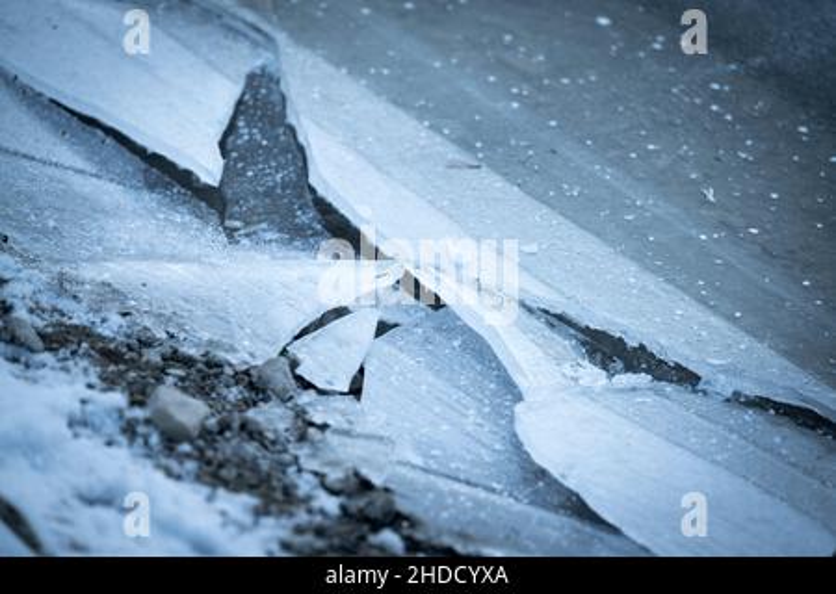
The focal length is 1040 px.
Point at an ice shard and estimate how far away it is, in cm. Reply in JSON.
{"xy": [335, 351], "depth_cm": 156.7}
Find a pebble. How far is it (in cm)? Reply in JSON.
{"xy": [177, 413], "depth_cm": 135.4}
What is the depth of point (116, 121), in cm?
190.9
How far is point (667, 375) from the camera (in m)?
1.617
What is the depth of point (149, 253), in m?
1.680
